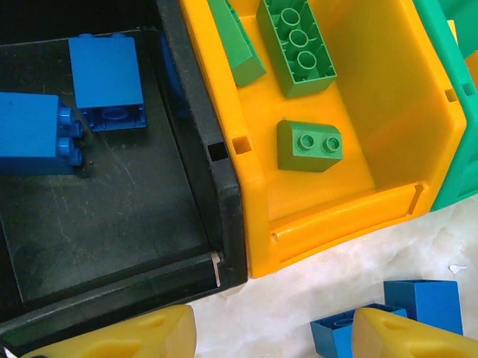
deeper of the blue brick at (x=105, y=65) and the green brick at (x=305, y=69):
green brick
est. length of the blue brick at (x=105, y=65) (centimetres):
4.8
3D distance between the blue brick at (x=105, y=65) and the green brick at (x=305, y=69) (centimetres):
11.6
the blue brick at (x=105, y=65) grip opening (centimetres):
3.1
